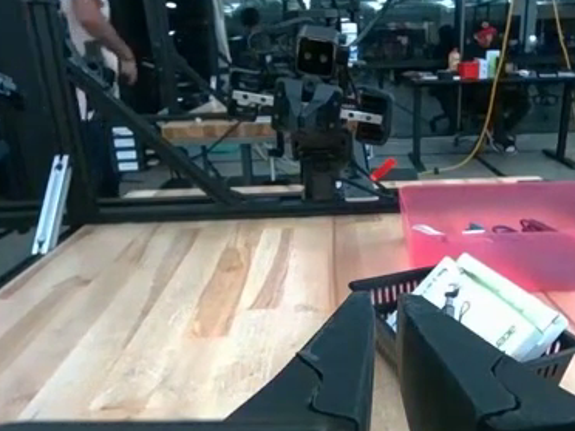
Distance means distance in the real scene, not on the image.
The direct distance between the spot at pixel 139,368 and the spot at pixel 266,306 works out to 13.5 cm.
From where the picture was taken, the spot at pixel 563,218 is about 63.1 cm away.
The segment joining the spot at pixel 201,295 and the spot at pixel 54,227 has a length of 30.1 cm.
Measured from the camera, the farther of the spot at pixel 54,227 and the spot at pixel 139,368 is the spot at pixel 54,227.
